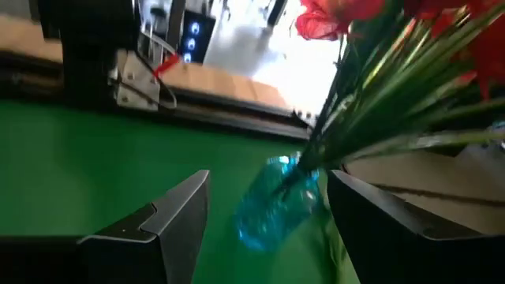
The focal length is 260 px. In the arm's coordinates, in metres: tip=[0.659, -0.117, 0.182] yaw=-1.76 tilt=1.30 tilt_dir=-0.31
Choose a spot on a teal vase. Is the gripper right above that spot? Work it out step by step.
Teal vase: at (272, 211)
Where the gripper would land: below the image
Offset right in the image ≈ 0.055 m
Offset up in the image ≈ 0.075 m
Image right, in the arm's axes = (cos(yaw), sin(yaw)) = (cos(-1.76), sin(-1.76)) = (-0.188, -0.982)
Image up, in the arm's axes = (-sin(yaw), cos(yaw)) = (0.982, -0.188)
Move = offset right × image right + offset up × image up = 0.055 × (-0.188, -0.982) + 0.075 × (0.982, -0.188) = (0.063, -0.068) m
New position = tip + move = (0.659, -0.117) + (0.063, -0.068) = (0.722, -0.185) m
Distance to move = √(0.063² + (-0.068)²) = 0.093 m
Lined up (within 0.02 m)? 0.093 ≥ 0.02, so no
